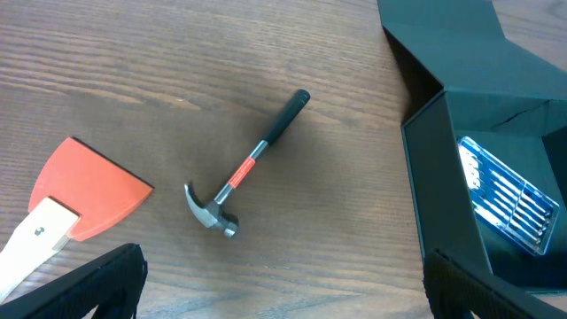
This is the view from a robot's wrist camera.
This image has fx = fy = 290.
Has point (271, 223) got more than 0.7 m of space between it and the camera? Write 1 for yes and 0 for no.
0
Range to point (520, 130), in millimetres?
Around 356 mm.
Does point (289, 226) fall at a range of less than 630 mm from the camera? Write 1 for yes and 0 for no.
1
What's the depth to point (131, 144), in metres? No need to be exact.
Close to 0.29 m.
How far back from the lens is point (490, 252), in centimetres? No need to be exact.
Approximately 30 cm.
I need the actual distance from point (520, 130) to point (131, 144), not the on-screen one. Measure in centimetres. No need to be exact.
It's about 46 cm.
